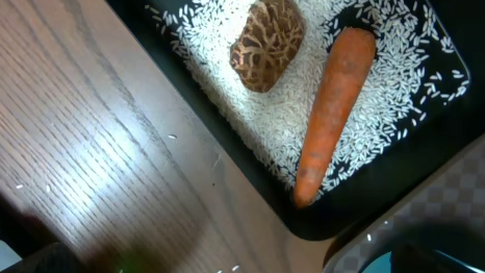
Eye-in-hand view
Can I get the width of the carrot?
approx. 1.0 inches

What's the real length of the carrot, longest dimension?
approx. 5.3 inches

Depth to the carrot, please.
approx. 8.7 inches

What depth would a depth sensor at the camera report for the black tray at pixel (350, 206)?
approx. 10.3 inches

